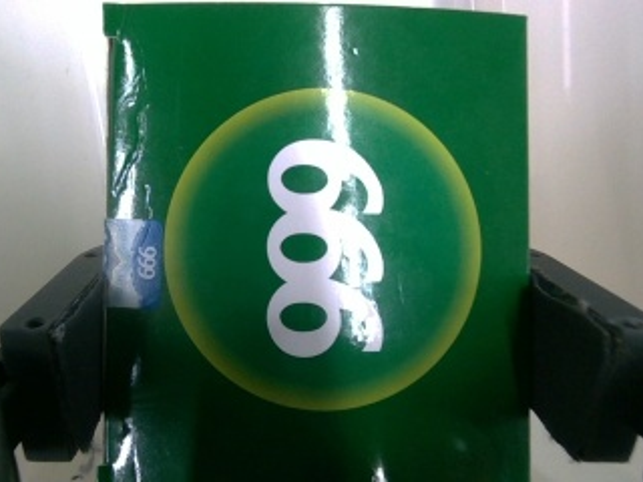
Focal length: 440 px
> the small blue label, width
(in millimeters) Digits only.
10
> I'd like the real length of the small blue label, please. (in millimeters) Digits only.
15
> distance from camera to the small blue label, in millimeters? Digits only.
77
